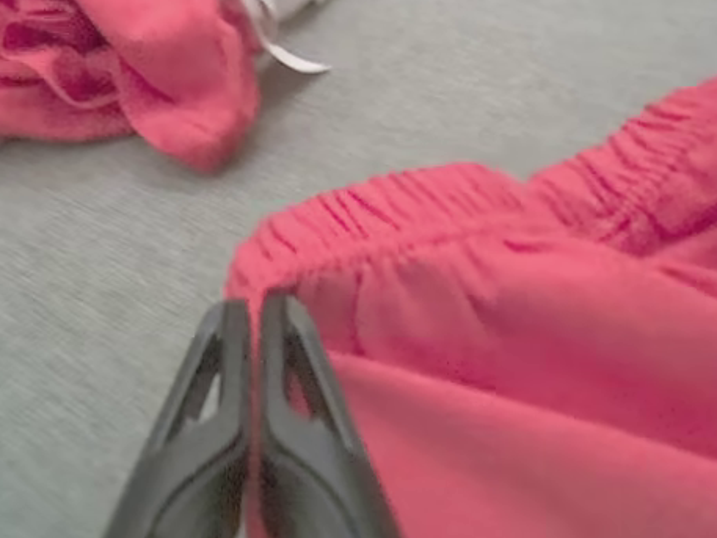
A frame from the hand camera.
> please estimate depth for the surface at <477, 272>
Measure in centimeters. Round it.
13 centimeters
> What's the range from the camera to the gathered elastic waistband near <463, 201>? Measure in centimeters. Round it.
15 centimeters
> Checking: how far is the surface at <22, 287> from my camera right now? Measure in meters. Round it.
0.20 meters
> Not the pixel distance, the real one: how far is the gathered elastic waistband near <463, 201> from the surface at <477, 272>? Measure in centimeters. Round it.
2 centimeters
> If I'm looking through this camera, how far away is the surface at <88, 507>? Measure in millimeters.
151 millimeters
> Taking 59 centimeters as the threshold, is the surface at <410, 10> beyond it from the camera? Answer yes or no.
no
